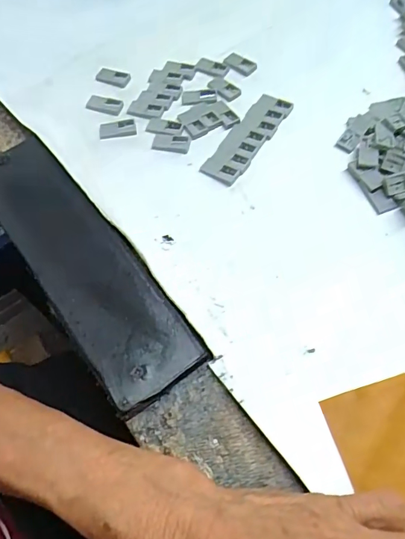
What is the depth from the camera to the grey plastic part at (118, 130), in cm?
34.0
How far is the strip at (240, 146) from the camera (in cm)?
32.9
